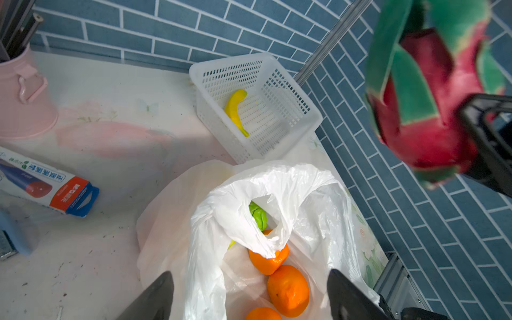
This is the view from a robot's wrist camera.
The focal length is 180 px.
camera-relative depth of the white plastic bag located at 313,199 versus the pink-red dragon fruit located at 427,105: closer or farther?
Farther.
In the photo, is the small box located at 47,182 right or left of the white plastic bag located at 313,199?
Left.
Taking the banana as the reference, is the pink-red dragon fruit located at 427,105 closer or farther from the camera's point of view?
Closer.
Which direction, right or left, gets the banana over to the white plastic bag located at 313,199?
Right.
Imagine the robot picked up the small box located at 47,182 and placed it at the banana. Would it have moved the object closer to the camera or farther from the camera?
Farther.
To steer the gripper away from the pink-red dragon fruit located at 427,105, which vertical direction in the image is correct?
Down.
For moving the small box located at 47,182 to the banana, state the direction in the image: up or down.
Up.
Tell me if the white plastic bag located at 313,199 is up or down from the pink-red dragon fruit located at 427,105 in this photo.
Down.
